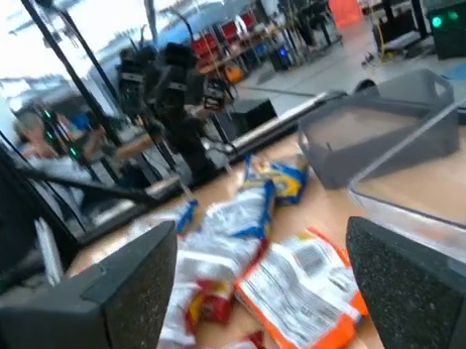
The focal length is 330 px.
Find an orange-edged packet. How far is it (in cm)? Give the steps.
Location: (298, 291)
Edge pixels: (271, 245), (343, 345)
Apparent size = sqrt((343 - 271)**2 + (345 - 245)**2) = 123 px
True size ~ 12.0 cm
Depth = focal length * true size / apparent size = 330 * 12.0 / 123 = 32.2 cm
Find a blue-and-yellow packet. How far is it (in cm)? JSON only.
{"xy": [284, 170], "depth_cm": 51.8}
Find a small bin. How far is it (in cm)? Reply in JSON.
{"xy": [356, 126], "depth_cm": 51.9}
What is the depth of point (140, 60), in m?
0.564
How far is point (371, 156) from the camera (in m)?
0.448
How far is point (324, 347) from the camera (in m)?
0.254
